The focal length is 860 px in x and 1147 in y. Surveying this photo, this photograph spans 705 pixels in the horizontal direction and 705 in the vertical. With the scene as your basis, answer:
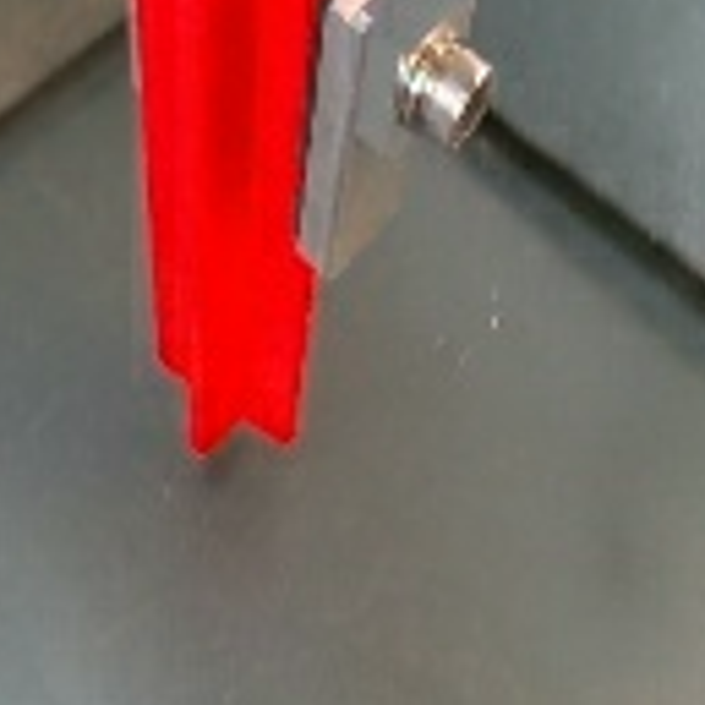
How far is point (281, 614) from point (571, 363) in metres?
0.094

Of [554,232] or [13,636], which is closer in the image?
[13,636]

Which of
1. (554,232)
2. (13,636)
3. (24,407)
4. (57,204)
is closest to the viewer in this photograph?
(13,636)

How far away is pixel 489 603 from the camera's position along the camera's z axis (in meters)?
0.203

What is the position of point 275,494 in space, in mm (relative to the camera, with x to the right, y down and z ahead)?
(-19, 25, 206)

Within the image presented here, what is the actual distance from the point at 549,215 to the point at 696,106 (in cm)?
4.3

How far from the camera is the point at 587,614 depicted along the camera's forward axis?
0.675 ft

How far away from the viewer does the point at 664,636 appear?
20.6 centimetres

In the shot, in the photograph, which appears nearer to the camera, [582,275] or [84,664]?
[84,664]

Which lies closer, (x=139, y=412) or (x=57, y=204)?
(x=139, y=412)

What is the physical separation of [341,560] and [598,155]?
11.5 centimetres

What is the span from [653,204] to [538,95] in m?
0.039

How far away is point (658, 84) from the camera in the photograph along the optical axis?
9.68 inches

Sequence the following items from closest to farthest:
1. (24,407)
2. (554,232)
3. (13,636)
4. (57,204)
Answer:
(13,636) → (24,407) → (57,204) → (554,232)

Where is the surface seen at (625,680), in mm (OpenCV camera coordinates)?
(58, 53, 200)

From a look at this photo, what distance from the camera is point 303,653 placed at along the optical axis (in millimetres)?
190

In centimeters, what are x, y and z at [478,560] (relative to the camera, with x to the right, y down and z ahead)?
(2.8, 3.6, 20.7)

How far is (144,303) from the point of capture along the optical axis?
8.86 inches

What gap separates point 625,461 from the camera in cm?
22.6

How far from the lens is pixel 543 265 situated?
25.2 centimetres

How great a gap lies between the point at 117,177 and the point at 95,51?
0.043m

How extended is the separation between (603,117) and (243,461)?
0.411 feet

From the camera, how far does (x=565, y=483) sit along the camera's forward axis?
0.724ft
